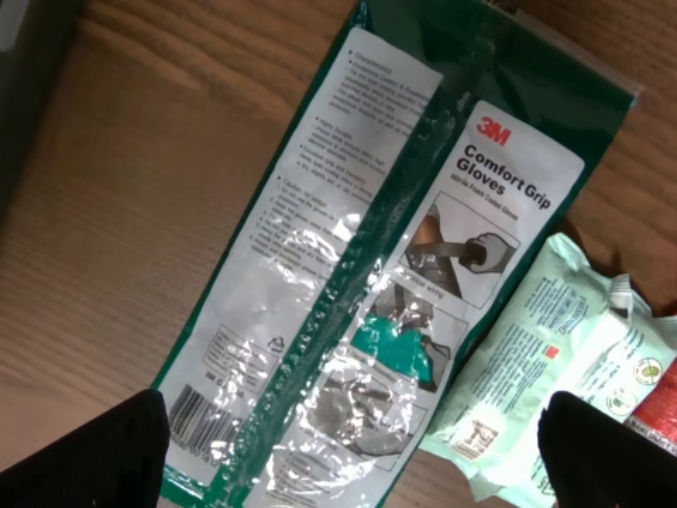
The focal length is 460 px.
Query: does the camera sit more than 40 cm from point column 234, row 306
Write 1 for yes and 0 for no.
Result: 0
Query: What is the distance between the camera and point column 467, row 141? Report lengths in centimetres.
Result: Roughly 21.0 cm.
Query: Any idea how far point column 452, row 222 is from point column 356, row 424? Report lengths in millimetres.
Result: Roughly 111 mm in a straight line.
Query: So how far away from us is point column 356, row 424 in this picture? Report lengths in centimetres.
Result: Looks like 22.9 cm.
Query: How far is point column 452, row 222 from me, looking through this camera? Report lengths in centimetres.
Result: It's roughly 21.2 cm from the lens.
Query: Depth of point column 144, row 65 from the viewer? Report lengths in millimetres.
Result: Close to 233 mm.
